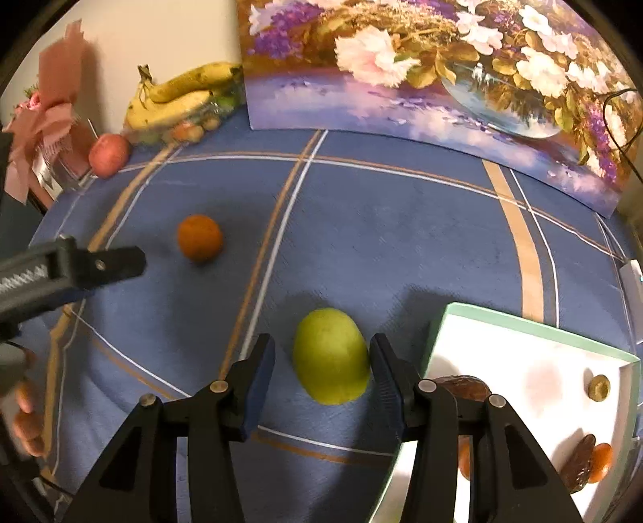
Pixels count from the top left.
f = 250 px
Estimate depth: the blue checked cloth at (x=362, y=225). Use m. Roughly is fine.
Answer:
0.18
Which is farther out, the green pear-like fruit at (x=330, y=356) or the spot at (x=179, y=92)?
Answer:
spot at (x=179, y=92)
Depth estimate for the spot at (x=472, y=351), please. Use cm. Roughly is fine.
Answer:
13
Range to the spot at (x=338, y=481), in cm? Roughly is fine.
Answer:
10
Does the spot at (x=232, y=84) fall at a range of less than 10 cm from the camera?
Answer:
Nope.
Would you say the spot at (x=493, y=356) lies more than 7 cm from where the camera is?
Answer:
Yep.
